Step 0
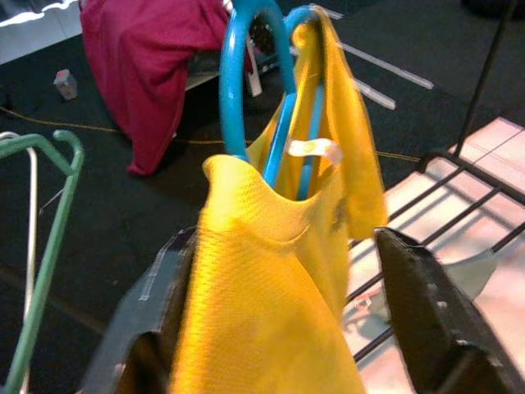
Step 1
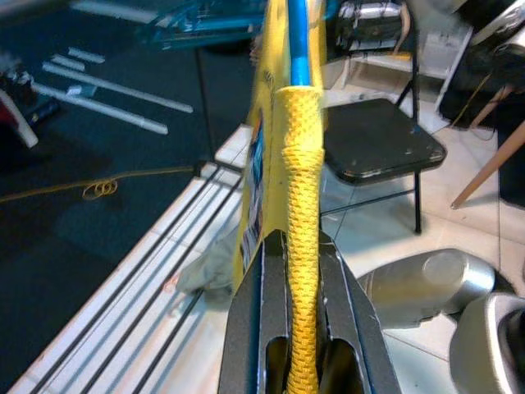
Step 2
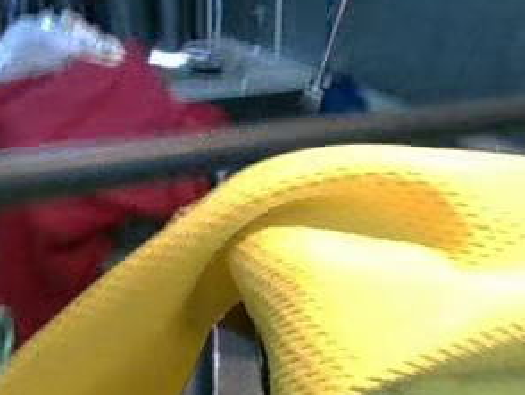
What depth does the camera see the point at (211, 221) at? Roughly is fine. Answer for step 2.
9 centimetres
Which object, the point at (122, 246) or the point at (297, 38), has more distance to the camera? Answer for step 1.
the point at (122, 246)
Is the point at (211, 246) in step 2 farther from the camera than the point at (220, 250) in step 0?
yep
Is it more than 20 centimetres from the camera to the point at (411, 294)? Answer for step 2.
nope
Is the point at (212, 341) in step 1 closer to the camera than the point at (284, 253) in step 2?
nope
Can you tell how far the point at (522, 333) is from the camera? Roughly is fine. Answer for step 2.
8 centimetres
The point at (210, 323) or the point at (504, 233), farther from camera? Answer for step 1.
the point at (504, 233)
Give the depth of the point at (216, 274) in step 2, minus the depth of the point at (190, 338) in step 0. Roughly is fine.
3 centimetres
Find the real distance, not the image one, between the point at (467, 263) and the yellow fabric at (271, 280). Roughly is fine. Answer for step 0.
89 centimetres
